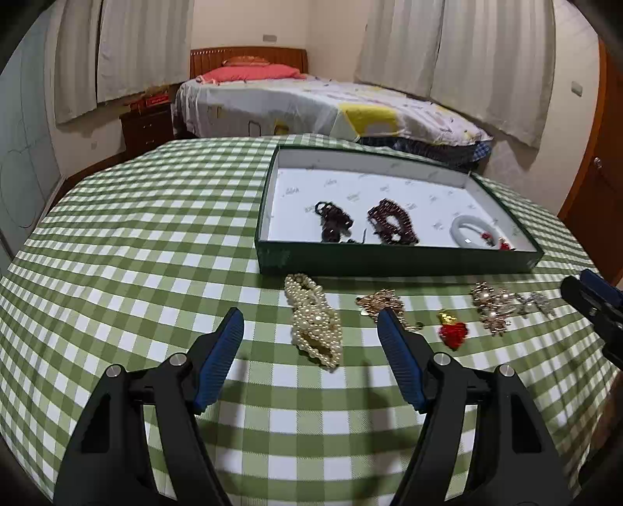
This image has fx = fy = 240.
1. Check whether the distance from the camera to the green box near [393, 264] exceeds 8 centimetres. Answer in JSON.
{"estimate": true}
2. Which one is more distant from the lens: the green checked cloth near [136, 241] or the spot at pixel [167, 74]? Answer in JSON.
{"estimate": "spot at pixel [167, 74]"}
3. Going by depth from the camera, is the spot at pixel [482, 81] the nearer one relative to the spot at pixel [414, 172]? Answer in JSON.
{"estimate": false}
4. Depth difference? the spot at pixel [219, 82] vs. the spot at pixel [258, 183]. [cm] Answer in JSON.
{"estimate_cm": 114.3}
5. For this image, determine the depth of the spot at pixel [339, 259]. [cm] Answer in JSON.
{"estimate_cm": 17.4}
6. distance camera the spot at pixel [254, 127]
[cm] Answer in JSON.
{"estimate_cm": 77.4}
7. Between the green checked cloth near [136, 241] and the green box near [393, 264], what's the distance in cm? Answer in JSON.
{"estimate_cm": 24.4}
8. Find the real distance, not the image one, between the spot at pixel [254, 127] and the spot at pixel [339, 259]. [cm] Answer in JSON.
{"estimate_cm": 78.9}
